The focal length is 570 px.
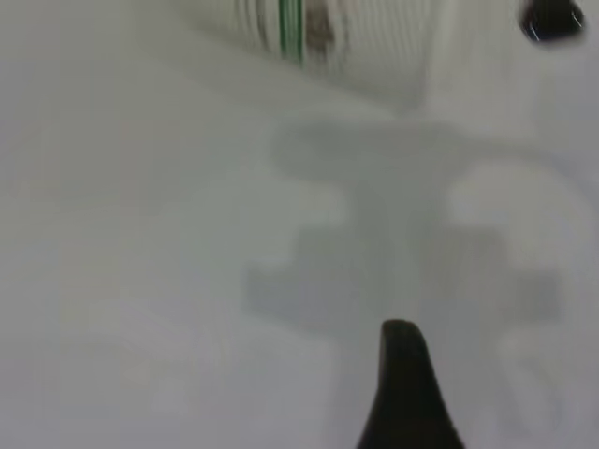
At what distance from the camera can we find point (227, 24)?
1.015 feet

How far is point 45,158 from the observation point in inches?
12.81

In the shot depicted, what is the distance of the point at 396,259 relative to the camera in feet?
1.03

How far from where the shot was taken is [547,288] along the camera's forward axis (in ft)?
1.01

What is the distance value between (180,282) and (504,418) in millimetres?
195

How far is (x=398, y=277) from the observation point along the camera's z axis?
315 mm

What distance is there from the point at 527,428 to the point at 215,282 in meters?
0.19

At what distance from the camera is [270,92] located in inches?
12.24

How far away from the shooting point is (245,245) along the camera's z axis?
321mm

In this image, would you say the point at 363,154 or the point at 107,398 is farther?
the point at 107,398

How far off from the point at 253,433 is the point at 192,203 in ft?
0.45

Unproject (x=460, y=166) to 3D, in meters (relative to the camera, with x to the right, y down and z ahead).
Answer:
(0.082, -0.035, 0.307)

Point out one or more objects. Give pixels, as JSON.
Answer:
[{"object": "cup", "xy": [309, 28]}]

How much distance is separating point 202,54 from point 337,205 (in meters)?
0.11

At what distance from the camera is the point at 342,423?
1.069 feet

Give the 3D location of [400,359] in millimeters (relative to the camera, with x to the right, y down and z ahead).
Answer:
(17, 24, 106)
